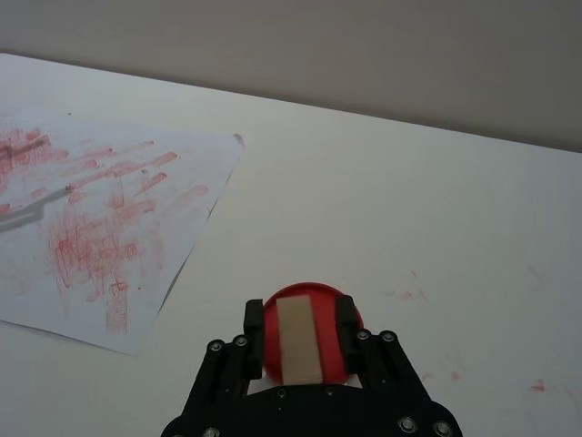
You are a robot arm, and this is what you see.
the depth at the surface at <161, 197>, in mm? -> 298 millimeters
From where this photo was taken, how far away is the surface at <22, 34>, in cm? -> 46.2 centimeters
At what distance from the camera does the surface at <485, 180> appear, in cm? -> 29.0 centimeters
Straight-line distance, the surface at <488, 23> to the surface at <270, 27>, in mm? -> 182 millimeters
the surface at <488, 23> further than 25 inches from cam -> No
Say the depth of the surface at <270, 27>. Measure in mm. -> 331 millimeters
